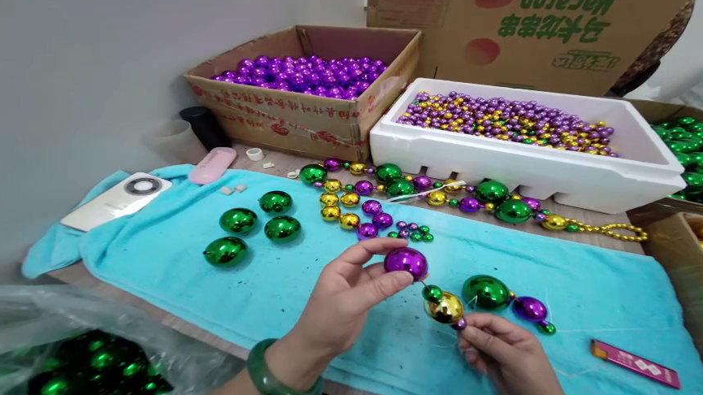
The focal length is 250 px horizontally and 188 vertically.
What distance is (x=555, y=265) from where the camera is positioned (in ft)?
1.31

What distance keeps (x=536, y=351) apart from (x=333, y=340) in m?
0.21

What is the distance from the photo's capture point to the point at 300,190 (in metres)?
0.53

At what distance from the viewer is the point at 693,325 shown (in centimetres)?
33.5

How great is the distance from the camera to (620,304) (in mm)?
359

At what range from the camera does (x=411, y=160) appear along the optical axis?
0.53 metres

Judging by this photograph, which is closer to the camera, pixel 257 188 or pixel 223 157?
pixel 257 188

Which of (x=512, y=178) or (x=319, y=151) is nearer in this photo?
(x=512, y=178)

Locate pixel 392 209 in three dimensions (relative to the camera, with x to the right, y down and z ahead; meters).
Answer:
(0.081, 0.028, 0.493)

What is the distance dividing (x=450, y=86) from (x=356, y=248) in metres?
0.63

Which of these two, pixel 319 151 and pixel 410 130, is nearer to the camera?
pixel 410 130

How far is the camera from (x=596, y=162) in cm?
38.8

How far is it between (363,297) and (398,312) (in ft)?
0.67

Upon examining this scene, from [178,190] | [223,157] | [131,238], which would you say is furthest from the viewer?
[223,157]

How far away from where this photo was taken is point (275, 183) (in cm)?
54.8

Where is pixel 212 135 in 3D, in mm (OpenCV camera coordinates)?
(-340, -203, 634)

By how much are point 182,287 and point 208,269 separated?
4.3cm

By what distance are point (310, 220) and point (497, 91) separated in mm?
608

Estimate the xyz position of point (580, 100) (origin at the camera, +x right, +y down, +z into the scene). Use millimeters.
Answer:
(541, -302, 550)

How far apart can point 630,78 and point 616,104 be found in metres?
0.80

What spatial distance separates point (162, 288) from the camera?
1.363 feet

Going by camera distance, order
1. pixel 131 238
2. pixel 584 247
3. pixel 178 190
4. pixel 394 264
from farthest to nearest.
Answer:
1. pixel 178 190
2. pixel 131 238
3. pixel 584 247
4. pixel 394 264

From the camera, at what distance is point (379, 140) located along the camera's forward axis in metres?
0.49
